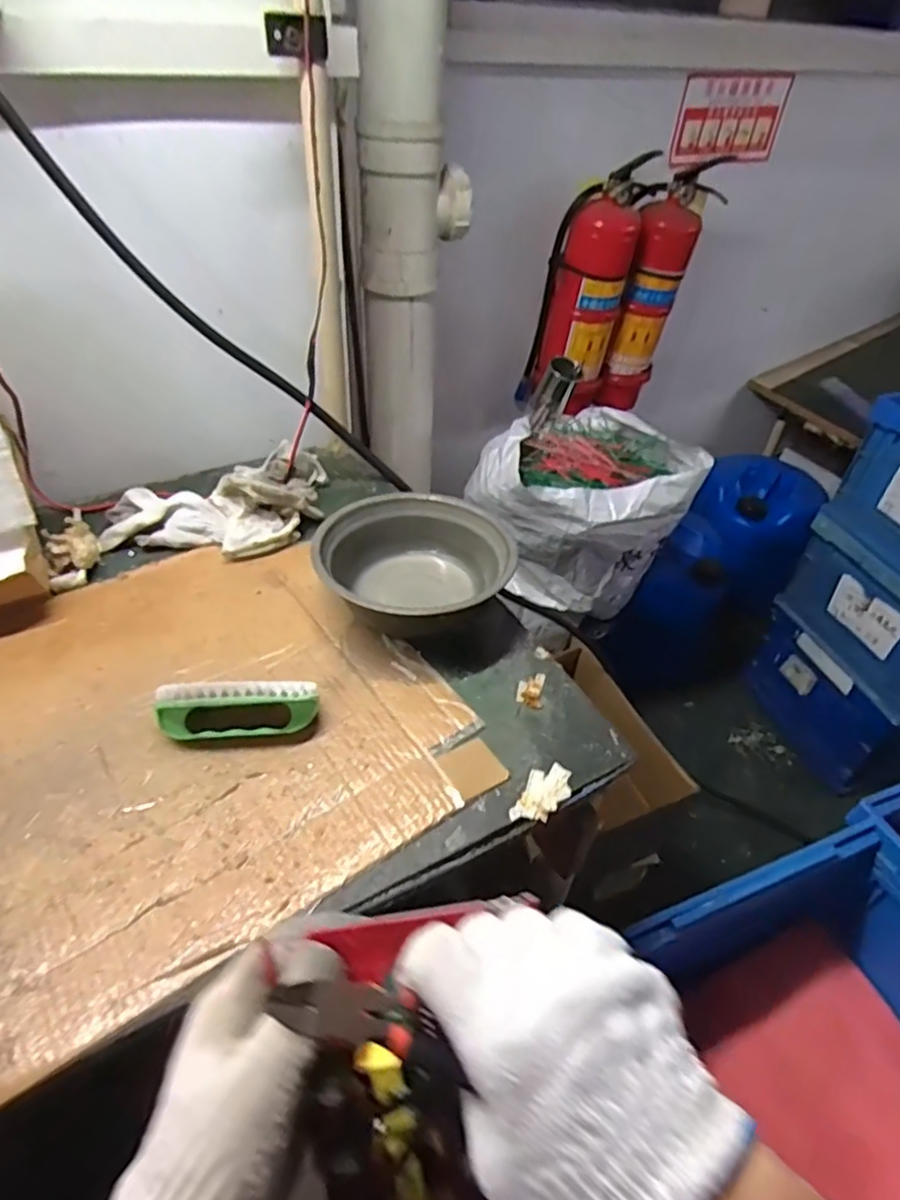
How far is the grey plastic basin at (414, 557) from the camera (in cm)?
65.1
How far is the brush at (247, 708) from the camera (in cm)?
52.4
